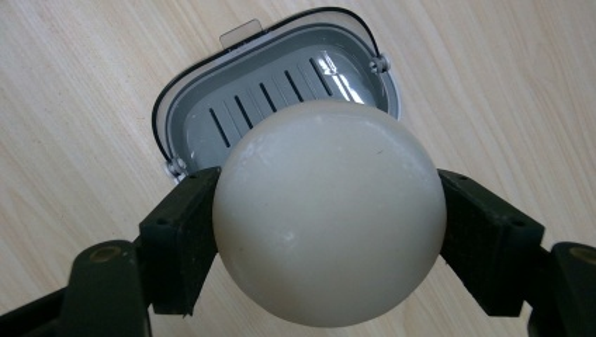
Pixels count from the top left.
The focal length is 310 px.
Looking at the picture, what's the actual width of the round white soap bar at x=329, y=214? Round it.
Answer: 6 centimeters or so.
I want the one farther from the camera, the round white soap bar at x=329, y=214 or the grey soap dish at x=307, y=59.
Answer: The grey soap dish, it's more distant.
